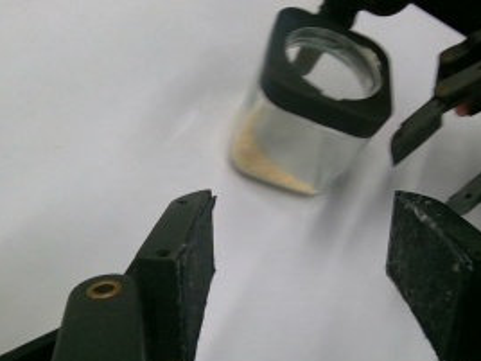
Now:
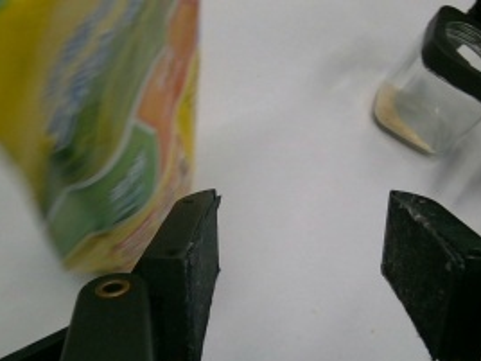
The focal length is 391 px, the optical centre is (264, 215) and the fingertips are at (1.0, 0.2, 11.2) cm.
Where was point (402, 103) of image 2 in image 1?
[266, 138]
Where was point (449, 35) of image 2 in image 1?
[299, 47]
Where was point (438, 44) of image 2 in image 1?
[277, 75]
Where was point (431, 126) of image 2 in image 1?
[309, 159]
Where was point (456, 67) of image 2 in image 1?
[307, 101]
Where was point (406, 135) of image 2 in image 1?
[277, 179]
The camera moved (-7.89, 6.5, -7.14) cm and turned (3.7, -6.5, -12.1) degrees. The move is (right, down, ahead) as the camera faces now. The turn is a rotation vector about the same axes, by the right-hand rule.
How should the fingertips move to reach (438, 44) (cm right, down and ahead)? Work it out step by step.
Match in image 1: (277, 75)
Lens distortion: small
Corrected for the turn = (277, 75) rotated by (-3.7, 6.5, 12.1) degrees = (347, 111)
Shift in x = 347 - 438 = -91 px
Pixels from centre = 347 - 264 = 83 px
Depth = (focal length × move right - pixels from centre × move ahead) / shift = (391 × (-7.89) - 83 × (-7.14)) / (-91) = (-3084.99 - (-592.62)) / (-91) = -2492.37 / (-91) = 27.4 cm
Right of the camera ≈ 12.4 cm
Down from the camera ≈ -12.1 cm
From the fingertips = (right, down, depth) - fingertips = (12.4, -12.1, 27.4) - (1.0, 0.2, 11.2) = (11.4, -12.3, 16.2) cm
Between the fingers? no
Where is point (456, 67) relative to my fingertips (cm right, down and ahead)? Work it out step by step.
Match in image 1: (307, 101)
Lens distortion: small
Corrected for the turn = (307, 101) rotated by (-3.7, 6.5, 12.1) degrees = (372, 142)
Shift in x = 372 - 456 = -84 px
Pixels from centre = 372 - 264 = 108 px
Depth = (focal length × move right - pixels from centre × move ahead) / shift = (391 × (-7.89) - 108 × (-7.14)) / (-84) = (-3084.99 - (-771.12)) / (-84) = -2313.87 / (-84) = 27.5 cm
Right of the camera ≈ 13.7 cm
Down from the camera ≈ -10.5 cm
From the fingertips = (right, down, depth) - fingertips = (13.7, -10.5, 27.5) - (1.0, 0.2, 11.2) = (12.7, -10.7, 16.3) cm
Between the fingers? no
